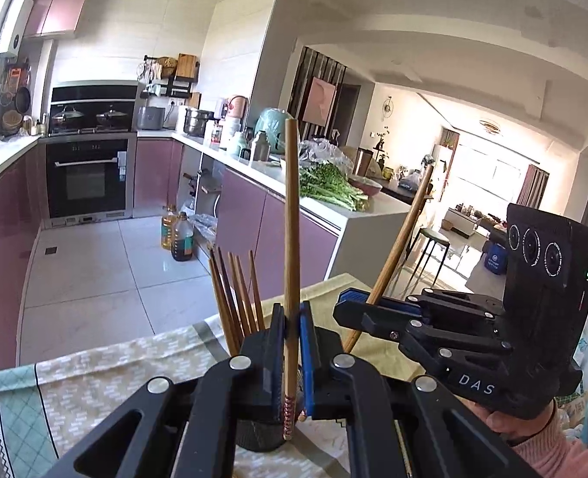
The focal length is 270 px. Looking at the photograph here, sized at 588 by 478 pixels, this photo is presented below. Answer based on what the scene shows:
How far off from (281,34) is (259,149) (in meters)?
1.021

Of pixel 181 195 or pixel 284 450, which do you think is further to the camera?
pixel 181 195

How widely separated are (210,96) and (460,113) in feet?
16.470

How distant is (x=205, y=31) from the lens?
2.121m

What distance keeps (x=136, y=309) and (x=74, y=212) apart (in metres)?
1.273

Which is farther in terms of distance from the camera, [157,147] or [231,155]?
[157,147]

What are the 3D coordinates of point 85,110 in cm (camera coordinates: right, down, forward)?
(-180.8, -113.3, 158.4)

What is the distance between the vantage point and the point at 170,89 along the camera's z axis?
2.224m

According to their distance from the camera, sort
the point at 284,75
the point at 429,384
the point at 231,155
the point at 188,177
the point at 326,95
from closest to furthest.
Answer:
the point at 429,384
the point at 231,155
the point at 284,75
the point at 188,177
the point at 326,95

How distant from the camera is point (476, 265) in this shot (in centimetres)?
339.6

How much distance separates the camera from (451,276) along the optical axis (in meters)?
3.229

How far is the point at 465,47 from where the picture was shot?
148.7 cm

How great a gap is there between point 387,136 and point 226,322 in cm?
530.1

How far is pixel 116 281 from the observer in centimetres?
140.2

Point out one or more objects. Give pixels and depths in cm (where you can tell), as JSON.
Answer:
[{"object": "chopstick", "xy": [292, 230]}, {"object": "holder", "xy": [259, 434], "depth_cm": 22.1}]

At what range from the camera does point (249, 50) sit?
5.287 feet

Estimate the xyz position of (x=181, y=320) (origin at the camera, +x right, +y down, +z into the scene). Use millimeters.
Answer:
(-615, 442, 1315)

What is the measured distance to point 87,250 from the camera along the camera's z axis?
155.0 centimetres
